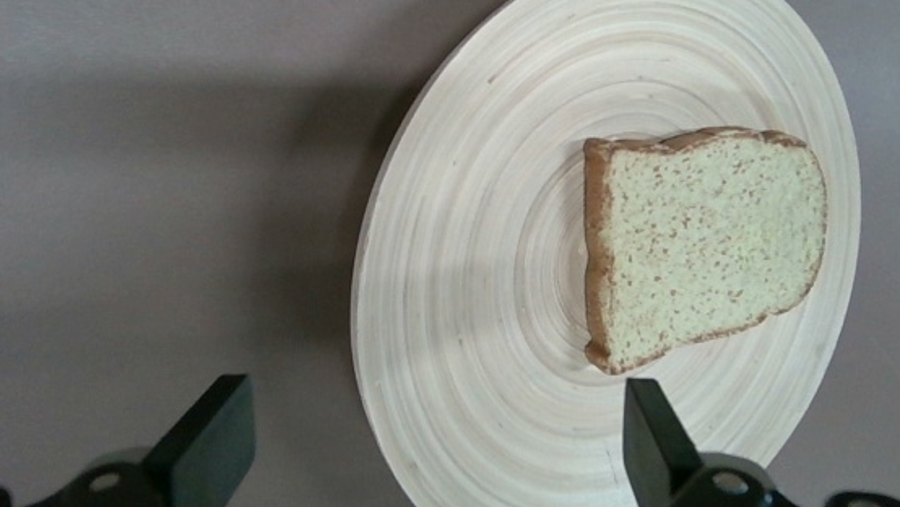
To reach the plate at [489, 317], the hand has to go right.
By my estimate, the plate at [489, 317] is 29 cm from the camera.
